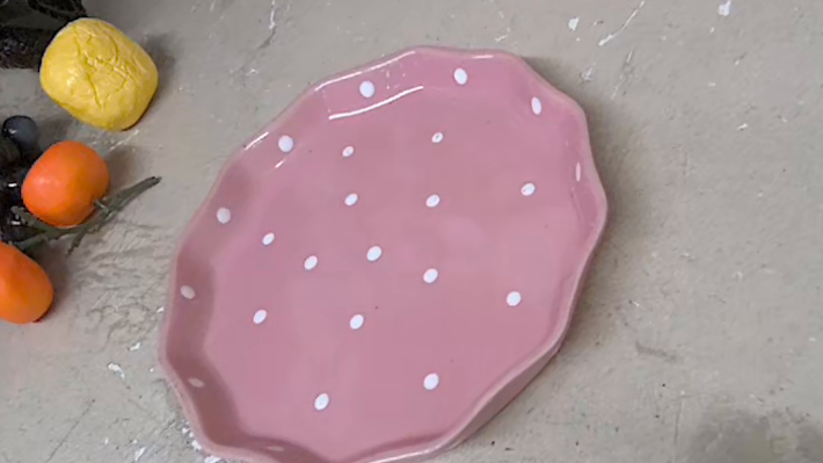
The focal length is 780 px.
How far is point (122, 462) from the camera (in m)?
0.335
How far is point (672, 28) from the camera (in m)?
0.356
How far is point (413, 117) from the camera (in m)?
0.364
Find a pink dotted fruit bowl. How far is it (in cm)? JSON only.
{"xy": [394, 232], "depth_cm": 33.5}
